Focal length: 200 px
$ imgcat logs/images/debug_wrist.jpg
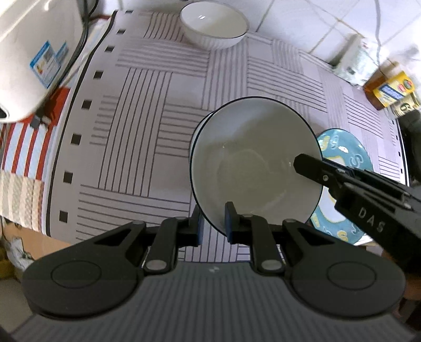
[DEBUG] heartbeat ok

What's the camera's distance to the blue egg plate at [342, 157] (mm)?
~308 mm
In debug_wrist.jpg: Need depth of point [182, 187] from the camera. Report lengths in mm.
~239 mm
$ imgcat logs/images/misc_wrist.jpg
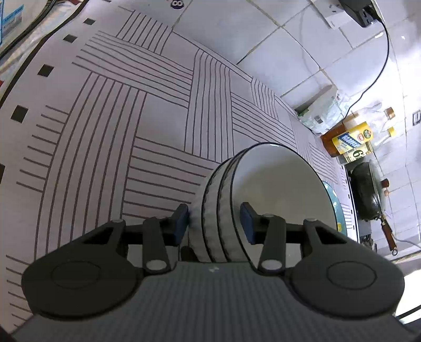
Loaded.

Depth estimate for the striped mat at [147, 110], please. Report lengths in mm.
~188 mm
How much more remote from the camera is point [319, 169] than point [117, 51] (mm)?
~243 mm
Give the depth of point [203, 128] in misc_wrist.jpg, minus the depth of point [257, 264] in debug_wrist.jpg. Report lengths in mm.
172 mm
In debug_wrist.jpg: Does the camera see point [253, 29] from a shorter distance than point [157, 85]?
no
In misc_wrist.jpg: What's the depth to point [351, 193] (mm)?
~607 mm
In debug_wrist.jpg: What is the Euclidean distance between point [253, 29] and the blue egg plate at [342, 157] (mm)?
~317 mm
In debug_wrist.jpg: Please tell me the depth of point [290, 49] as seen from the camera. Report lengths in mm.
~377 mm
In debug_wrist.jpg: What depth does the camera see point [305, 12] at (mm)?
~278 mm
